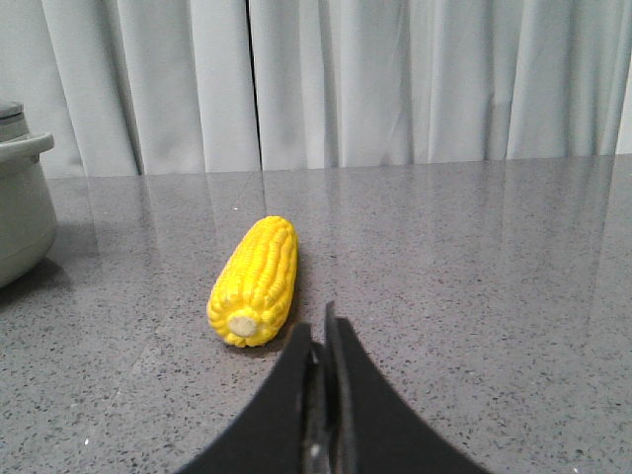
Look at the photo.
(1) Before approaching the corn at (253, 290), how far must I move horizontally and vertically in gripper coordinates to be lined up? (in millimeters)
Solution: 40 mm to the left, 70 mm down.
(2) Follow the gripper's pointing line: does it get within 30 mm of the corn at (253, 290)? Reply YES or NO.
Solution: NO.
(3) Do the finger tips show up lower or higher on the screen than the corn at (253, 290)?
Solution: Lower.
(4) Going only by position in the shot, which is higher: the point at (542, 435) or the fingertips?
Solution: The fingertips.
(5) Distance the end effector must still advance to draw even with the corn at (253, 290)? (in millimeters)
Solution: Approx. 164 mm.
